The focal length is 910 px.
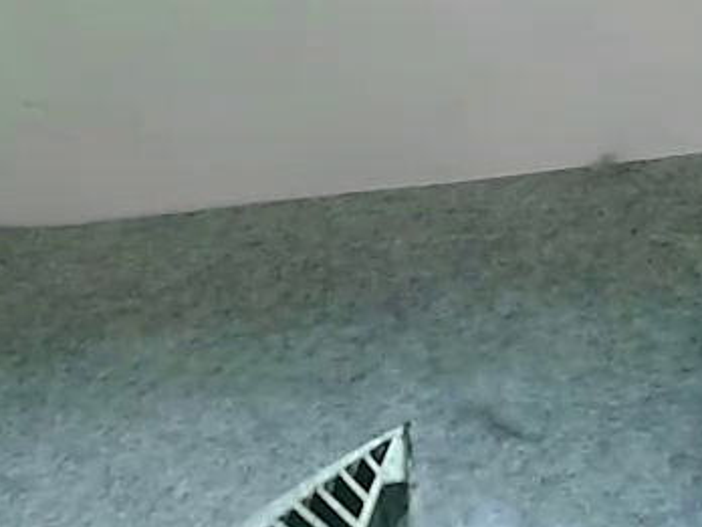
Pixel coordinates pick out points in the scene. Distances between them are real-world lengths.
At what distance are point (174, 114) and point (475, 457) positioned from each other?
0.279 meters

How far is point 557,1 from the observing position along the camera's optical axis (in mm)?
429

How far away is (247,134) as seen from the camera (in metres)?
0.510

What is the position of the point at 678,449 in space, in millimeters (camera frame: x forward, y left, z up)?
(302, -113, -64)

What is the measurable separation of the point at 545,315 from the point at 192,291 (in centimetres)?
18.8

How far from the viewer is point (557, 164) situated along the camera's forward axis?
47.6 centimetres

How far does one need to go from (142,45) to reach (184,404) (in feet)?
0.658

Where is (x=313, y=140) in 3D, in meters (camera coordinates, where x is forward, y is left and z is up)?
(0.503, 0.020, 0.066)

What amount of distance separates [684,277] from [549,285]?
2.27 inches

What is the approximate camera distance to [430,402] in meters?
0.357

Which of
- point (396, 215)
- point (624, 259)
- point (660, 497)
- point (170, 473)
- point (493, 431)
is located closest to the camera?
point (660, 497)

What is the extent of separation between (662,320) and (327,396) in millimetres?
141

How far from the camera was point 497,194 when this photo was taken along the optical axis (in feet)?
1.542

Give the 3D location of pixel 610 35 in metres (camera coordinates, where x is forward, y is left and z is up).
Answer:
(0.432, -0.123, 0.108)

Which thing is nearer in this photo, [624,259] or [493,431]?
[493,431]

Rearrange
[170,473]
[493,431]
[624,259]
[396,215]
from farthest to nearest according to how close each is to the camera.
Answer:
1. [396,215]
2. [624,259]
3. [170,473]
4. [493,431]

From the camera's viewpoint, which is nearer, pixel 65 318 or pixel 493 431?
pixel 493 431

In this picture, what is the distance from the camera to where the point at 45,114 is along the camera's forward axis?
1.750ft

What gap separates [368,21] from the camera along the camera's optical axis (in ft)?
1.497

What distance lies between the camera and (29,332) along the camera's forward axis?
484 millimetres

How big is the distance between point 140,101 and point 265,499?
261mm

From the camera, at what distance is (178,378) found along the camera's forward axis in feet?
1.364
